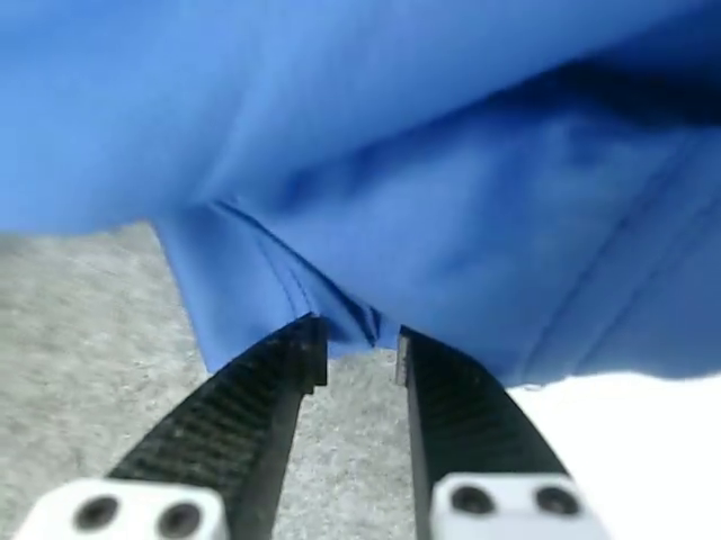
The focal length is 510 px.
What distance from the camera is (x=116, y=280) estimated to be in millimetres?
135

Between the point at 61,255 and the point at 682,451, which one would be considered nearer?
the point at 61,255

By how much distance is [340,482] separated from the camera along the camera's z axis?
0.542 ft

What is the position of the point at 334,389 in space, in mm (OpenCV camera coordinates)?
(-6, 37, 148)

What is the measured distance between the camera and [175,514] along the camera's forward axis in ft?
0.24

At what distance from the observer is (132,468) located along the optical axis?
0.262ft

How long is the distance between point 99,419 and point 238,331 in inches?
2.48

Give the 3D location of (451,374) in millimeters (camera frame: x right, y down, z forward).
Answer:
(20, 23, 108)

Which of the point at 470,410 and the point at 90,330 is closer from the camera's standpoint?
the point at 470,410

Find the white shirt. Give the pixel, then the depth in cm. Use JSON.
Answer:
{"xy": [631, 451], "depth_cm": 15.4}

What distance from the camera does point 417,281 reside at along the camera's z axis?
11.6 centimetres

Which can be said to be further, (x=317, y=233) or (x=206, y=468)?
(x=317, y=233)

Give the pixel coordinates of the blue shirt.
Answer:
(451, 203)

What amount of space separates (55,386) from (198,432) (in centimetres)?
9.0

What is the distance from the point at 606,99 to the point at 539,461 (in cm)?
6.9

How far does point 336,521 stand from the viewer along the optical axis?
0.17 m

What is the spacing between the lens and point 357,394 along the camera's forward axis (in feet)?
0.48

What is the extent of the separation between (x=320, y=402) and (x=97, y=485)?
0.08 metres

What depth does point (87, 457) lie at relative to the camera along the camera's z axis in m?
0.17
